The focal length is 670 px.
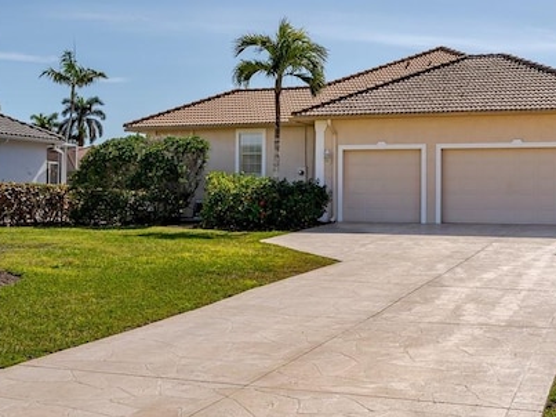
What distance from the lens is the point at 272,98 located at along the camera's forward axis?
25.9 metres

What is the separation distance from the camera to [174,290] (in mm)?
9498

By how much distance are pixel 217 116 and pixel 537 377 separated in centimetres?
2056

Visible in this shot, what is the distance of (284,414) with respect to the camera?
4582mm

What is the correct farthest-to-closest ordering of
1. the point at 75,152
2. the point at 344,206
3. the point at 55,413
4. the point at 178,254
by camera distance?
the point at 75,152 → the point at 344,206 → the point at 178,254 → the point at 55,413

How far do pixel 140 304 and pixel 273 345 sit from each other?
271 centimetres

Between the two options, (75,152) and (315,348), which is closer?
(315,348)

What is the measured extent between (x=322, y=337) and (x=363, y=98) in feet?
52.0

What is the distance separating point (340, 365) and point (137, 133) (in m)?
21.2

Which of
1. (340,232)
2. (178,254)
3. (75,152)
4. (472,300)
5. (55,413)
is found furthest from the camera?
(75,152)

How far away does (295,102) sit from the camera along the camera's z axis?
25.6m

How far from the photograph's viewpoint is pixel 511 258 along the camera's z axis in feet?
40.5

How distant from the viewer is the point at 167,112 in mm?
26333

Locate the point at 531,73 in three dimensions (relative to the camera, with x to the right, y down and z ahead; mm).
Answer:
(8127, -4315, 20780)

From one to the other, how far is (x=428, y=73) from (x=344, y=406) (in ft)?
63.8

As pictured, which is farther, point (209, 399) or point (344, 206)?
point (344, 206)

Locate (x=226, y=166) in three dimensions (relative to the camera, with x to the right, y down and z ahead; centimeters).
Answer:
(-182, -152, 2424)

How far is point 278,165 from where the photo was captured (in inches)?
818

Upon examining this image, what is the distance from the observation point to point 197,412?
4710mm

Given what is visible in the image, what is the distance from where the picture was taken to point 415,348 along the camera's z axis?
20.4ft

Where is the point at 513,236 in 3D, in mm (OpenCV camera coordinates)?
(5816, 698, 16048)

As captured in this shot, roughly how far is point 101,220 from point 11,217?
102 inches

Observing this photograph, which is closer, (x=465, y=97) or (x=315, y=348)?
(x=315, y=348)
